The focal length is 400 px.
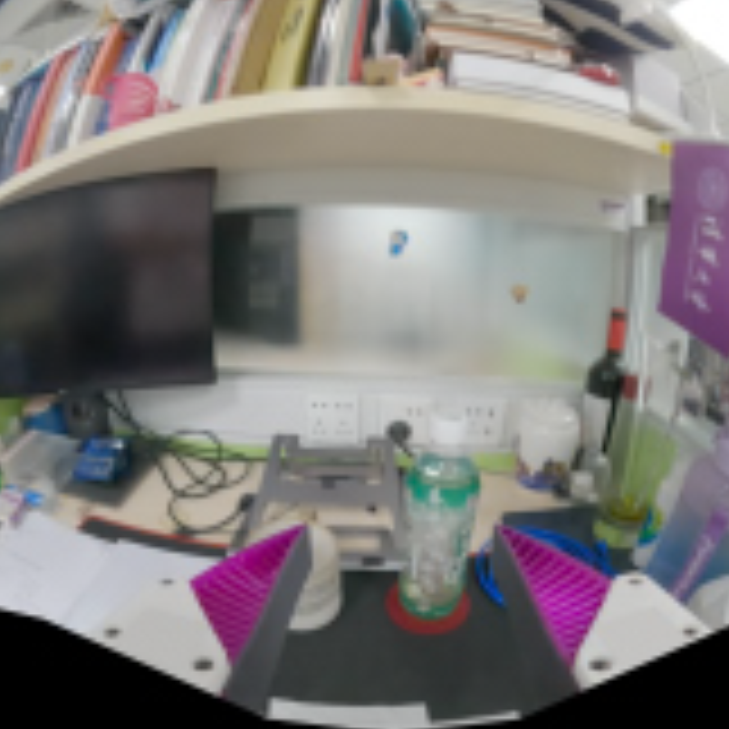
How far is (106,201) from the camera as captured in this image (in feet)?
1.451

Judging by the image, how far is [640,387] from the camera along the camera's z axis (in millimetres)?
406

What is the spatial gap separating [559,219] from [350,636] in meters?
0.609

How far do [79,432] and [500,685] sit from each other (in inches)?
29.04

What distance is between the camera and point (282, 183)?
53.7 centimetres

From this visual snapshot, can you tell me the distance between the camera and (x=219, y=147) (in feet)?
1.262

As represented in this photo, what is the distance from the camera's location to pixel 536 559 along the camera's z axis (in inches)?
4.41

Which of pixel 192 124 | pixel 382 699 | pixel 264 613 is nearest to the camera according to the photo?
pixel 264 613

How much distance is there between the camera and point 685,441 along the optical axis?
329 mm

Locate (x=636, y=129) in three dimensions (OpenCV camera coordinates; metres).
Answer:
(0.261, -0.238, 0.267)

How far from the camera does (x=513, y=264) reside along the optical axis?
0.564 m

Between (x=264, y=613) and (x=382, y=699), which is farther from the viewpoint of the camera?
(x=382, y=699)

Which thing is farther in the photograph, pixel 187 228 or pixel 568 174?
pixel 187 228

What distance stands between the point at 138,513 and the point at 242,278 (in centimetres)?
39.3

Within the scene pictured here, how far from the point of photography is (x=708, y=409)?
1.099ft

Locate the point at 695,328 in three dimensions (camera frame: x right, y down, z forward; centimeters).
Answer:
(31.3, -3.8, 27.8)

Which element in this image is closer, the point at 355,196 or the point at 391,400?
the point at 355,196

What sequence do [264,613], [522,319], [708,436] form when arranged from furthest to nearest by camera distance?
1. [522,319]
2. [708,436]
3. [264,613]

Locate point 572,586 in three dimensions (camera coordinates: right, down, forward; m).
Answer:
(0.060, 0.066, 0.091)

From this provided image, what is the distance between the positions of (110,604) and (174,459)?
0.346 metres

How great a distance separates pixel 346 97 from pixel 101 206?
15.61 inches

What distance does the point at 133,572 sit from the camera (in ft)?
1.154

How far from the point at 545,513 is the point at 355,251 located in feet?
1.546
